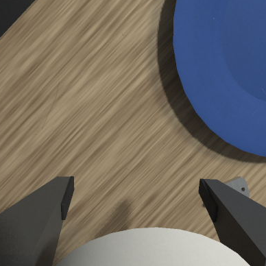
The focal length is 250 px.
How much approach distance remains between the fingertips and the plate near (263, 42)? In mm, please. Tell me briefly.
92 millimeters in the pointing direction.
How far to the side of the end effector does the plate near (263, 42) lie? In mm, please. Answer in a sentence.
It comes to 110 millimeters right.
